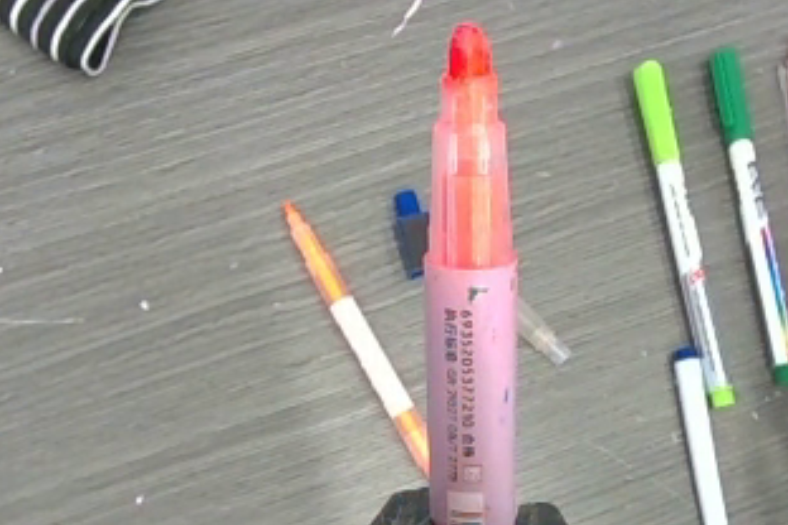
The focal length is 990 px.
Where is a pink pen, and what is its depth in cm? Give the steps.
Pixel: (468, 266)
Endpoints: (428, 398), (513, 398)
Apparent size = 513 - 428 = 85 px
True size: about 1.0 cm
Distance = focal length * true size / apparent size = 990 * 1.0 / 85 = 11.6 cm
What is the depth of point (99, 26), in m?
0.37
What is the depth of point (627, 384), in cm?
38.9
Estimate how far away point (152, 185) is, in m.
0.38
